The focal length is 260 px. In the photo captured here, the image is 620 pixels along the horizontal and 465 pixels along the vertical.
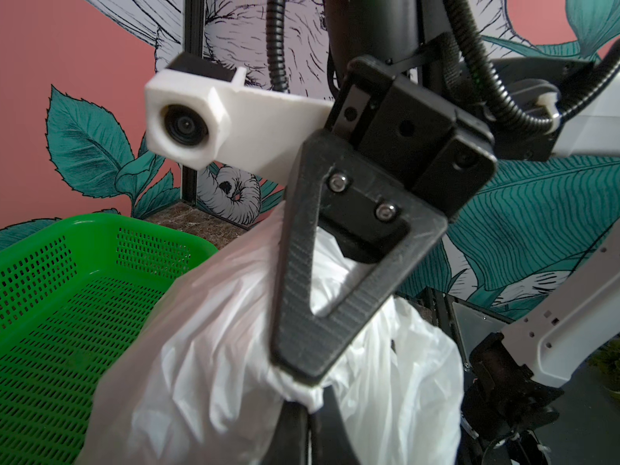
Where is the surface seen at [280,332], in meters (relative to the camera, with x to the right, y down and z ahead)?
(-0.008, 0.025, 0.069)

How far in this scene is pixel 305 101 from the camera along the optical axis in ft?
0.37

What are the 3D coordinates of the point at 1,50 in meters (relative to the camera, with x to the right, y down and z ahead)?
(-0.421, -0.233, 0.339)

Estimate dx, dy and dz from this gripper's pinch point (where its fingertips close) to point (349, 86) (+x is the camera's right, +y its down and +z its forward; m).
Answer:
(0.017, -0.100, 0.001)

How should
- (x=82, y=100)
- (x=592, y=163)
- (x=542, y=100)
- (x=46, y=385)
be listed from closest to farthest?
(x=542, y=100) → (x=46, y=385) → (x=82, y=100) → (x=592, y=163)

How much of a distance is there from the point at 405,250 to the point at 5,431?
44.3 centimetres

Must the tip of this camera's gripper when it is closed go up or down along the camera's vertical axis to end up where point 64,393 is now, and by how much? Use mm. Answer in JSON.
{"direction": "down", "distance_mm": 133}

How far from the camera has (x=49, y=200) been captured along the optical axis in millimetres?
458

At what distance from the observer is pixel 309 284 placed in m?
0.08

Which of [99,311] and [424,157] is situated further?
[99,311]

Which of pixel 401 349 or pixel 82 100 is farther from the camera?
pixel 82 100

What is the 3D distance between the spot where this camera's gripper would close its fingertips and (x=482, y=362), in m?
0.39

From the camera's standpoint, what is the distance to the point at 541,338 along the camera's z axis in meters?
0.31

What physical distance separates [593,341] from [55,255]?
0.70 m

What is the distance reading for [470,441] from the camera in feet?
1.26

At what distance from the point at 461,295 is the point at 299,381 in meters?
0.73

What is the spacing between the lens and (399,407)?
0.276 feet

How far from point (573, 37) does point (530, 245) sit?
364mm

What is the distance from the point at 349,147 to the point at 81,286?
52.8cm

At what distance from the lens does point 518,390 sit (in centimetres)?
33.1

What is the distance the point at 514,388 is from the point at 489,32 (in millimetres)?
528

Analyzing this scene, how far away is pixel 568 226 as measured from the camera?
54.9 centimetres

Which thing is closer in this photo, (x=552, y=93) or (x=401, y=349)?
(x=401, y=349)

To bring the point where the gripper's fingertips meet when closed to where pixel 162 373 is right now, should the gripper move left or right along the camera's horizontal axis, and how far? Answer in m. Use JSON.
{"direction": "left", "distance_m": 0.041}

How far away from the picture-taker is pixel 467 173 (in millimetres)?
91

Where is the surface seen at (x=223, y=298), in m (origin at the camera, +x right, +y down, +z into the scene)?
(-0.027, 0.019, 0.081)

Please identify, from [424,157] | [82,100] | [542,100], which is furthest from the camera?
[82,100]
